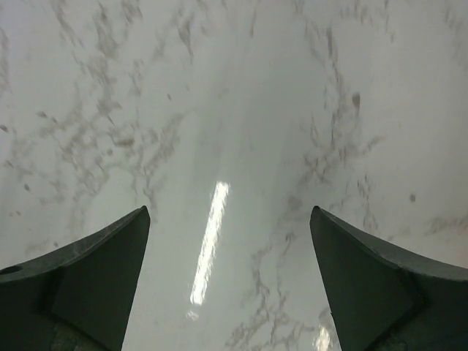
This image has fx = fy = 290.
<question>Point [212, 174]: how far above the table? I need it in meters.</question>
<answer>0.000 m</answer>
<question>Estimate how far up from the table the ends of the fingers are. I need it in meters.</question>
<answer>0.124 m</answer>
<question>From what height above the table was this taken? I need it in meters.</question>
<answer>0.268 m</answer>
